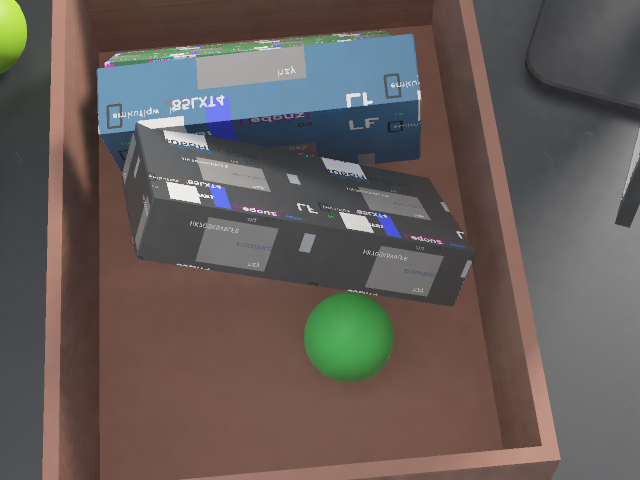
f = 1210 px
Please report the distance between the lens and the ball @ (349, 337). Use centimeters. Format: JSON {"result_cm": 71.0}
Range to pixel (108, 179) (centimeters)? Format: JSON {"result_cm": 82.7}
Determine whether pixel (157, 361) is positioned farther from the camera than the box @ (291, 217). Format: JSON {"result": true}
